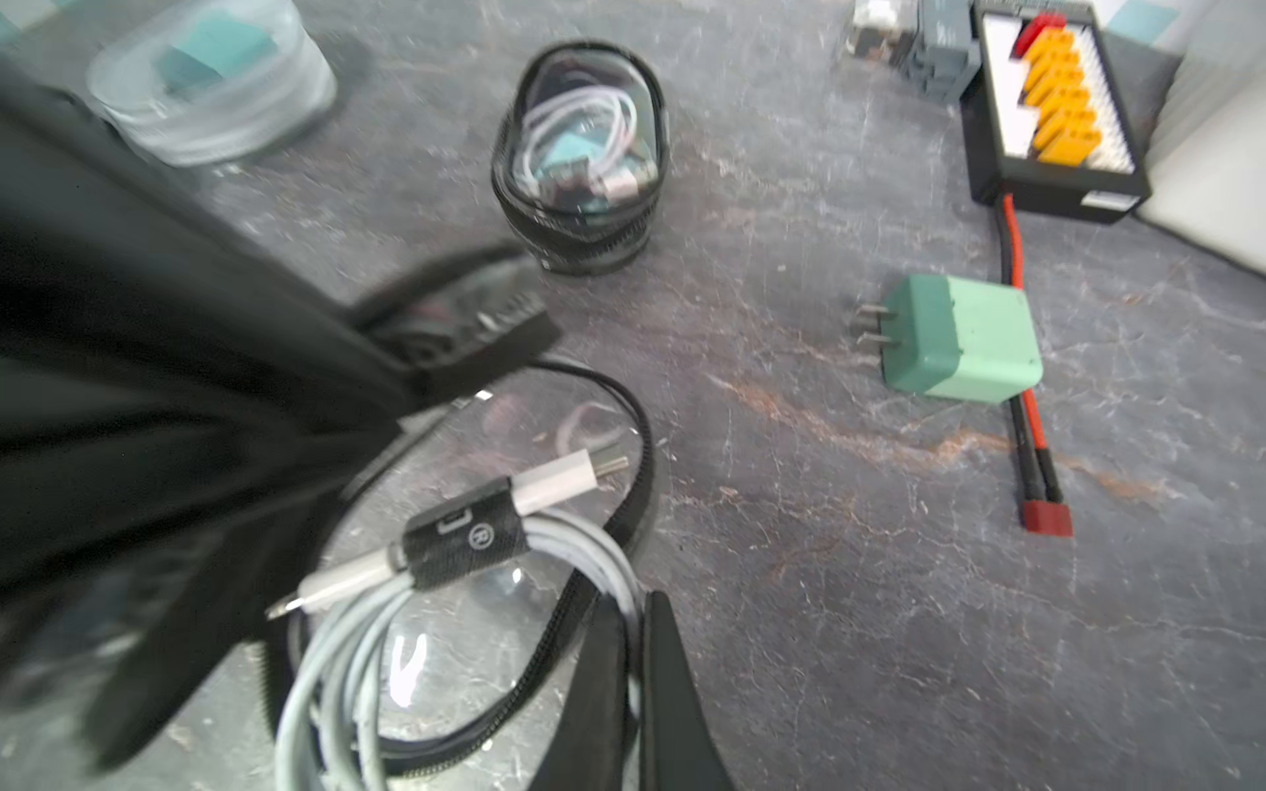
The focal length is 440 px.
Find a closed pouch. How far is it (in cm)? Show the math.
Location: (582, 157)
Edges: (550, 272), (611, 44)
Size in the image = sqrt((611 - 550)^2 + (272 - 44)^2) = 236 px
Physical size ≈ 10.9 cm
Distance from the camera = focal length * physical size / size in the image = 440 * 10.9 / 236 = 20.3 cm
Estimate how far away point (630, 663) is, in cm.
8.2
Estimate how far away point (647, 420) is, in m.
0.182
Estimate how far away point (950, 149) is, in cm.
23.9
